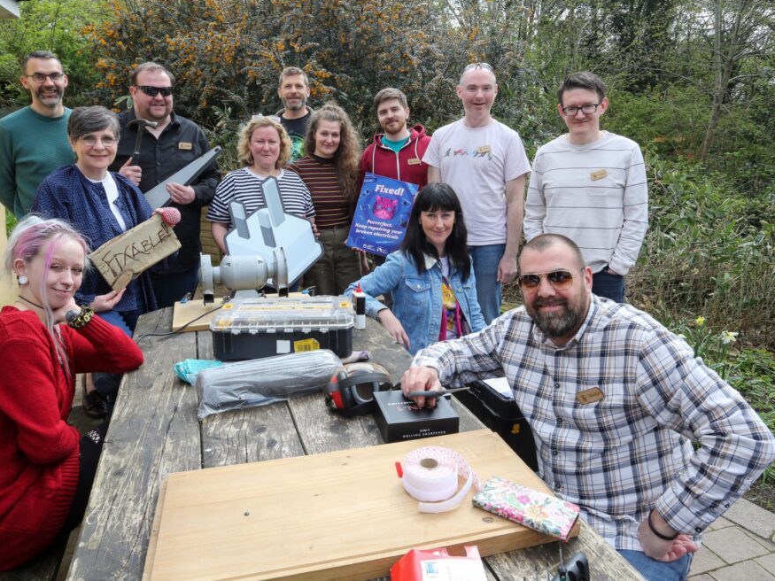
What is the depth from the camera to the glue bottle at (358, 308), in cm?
244.7
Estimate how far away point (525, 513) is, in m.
1.16
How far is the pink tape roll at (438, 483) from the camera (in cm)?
120.1
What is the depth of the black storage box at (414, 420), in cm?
153.5
